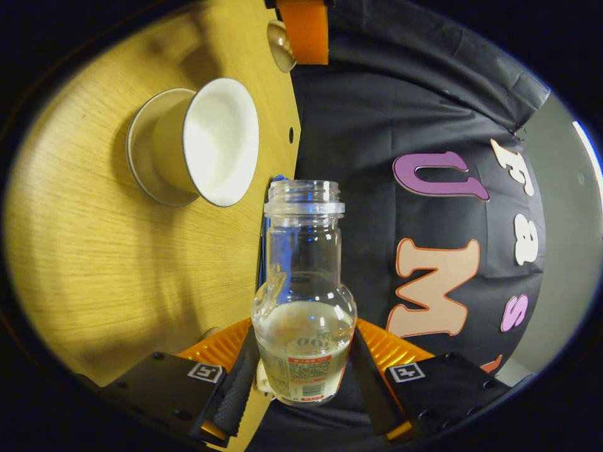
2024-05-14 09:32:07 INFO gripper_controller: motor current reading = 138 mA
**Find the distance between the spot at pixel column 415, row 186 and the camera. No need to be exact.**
approximately 58 cm

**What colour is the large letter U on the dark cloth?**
Purple

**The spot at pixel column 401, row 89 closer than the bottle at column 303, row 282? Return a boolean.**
false

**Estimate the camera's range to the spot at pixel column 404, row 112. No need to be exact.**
approximately 64 cm

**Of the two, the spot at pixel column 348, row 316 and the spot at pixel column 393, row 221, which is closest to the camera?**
the spot at pixel column 348, row 316

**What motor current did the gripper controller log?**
138 mA

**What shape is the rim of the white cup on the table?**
The rim of the cup is round.

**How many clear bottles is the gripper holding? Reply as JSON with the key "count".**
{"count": 1}

